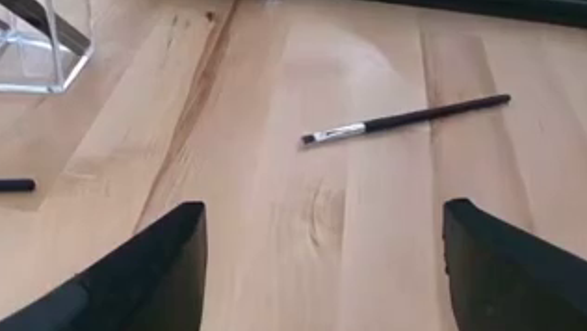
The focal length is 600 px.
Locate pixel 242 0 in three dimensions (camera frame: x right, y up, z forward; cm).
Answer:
(-3.9, 12.6, 45.2)

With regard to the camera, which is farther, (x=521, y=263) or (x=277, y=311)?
(x=277, y=311)

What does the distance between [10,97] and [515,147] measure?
11.35 inches

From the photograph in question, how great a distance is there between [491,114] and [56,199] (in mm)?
252

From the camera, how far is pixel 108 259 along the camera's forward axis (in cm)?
8.1

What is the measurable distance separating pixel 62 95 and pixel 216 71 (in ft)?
0.308

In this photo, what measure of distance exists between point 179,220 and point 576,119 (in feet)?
1.105

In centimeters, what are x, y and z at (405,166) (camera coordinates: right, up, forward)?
(5.9, 0.0, 32.2)

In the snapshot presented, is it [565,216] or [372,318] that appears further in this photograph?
[565,216]

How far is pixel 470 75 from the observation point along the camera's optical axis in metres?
0.401

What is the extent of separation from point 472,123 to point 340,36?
0.119 meters

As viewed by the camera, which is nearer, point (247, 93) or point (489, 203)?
point (489, 203)

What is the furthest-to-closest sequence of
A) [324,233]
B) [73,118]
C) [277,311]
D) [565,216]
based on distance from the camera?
[73,118]
[565,216]
[324,233]
[277,311]

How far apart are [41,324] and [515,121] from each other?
34.2cm

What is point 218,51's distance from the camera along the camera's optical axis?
39.4cm

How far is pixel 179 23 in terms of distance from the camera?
0.418 metres

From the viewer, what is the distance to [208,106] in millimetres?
345

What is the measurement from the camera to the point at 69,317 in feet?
0.216

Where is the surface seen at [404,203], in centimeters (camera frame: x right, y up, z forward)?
(5.4, -1.8, 30.1)

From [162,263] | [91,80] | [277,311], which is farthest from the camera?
[91,80]

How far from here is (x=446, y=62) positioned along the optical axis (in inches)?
16.16

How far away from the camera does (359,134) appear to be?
1.112 feet

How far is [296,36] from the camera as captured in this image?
41.9cm
